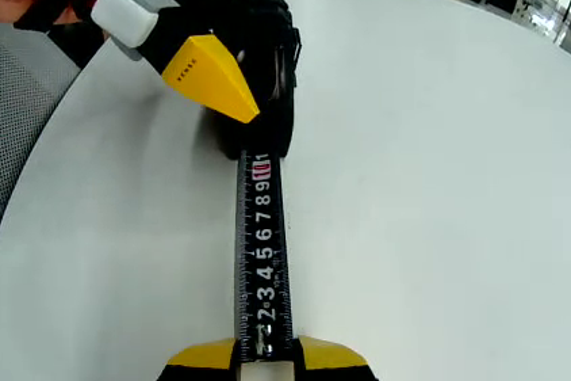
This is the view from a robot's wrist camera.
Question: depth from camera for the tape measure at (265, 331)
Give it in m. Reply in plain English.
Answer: From the viewpoint of this photo, the tape measure at (265, 331) is 0.115 metres away.

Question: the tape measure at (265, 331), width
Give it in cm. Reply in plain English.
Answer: The span of the tape measure at (265, 331) from edge to edge is 2.2 centimetres.

